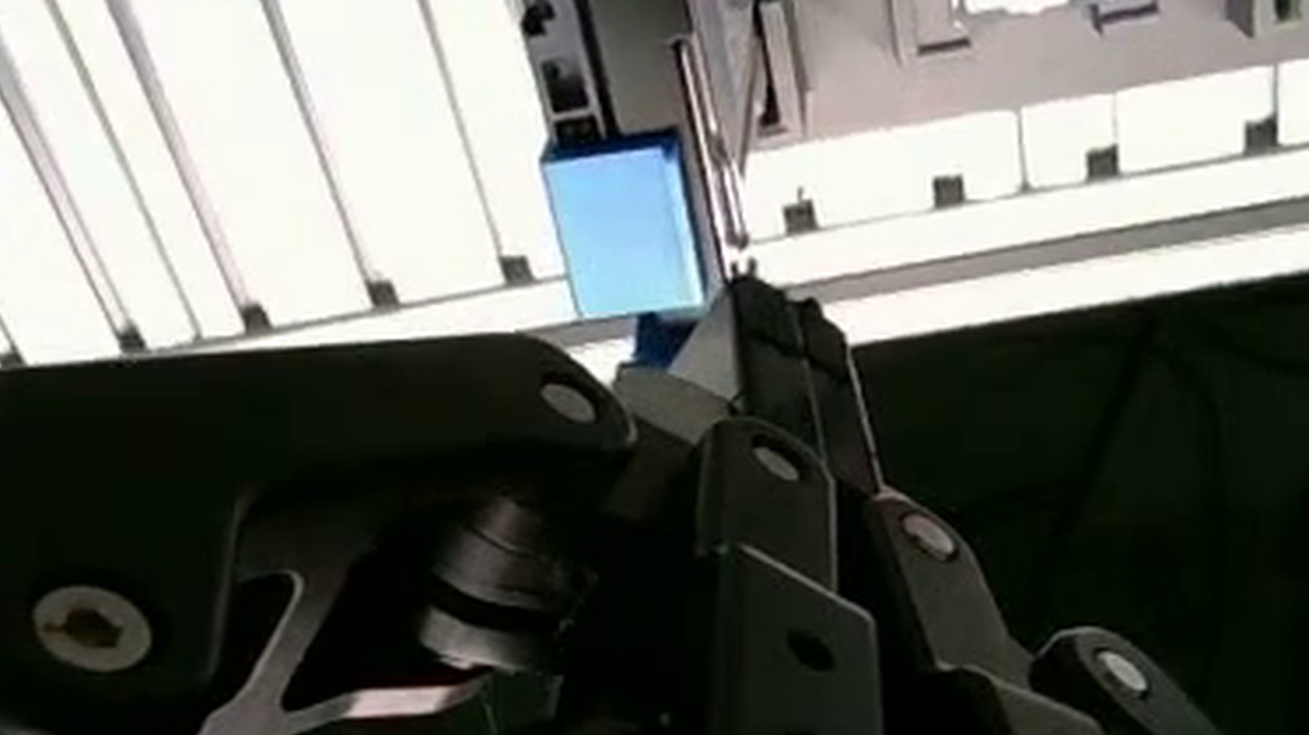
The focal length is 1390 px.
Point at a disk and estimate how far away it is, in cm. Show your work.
Location: (603, 166)
Endpoints: (563, 266), (694, 241)
Span in pixels = sqrt((694 - 563)**2 + (266 - 241)**2) = 133 px
True span ~ 2.0 cm
Depth = focal length * true span / span in pixels = 1390 * 2.0 / 133 = 20.9 cm
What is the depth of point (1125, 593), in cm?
143.7
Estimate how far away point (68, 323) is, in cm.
40.5
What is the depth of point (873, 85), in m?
0.345
